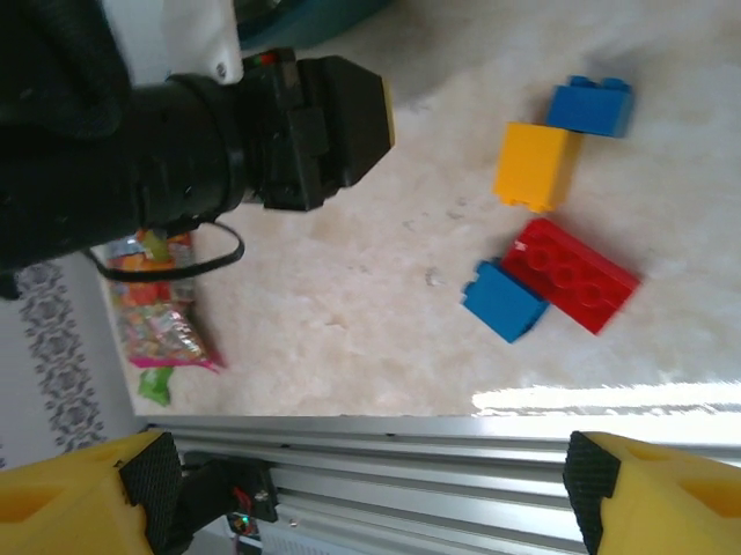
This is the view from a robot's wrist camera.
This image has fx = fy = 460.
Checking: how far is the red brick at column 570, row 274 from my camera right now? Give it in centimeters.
23.8
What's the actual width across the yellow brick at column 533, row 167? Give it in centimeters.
4.0
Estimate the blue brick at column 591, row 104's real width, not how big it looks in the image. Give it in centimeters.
2.4
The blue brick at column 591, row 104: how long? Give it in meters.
0.037
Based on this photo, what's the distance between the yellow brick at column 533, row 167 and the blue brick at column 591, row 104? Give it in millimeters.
38
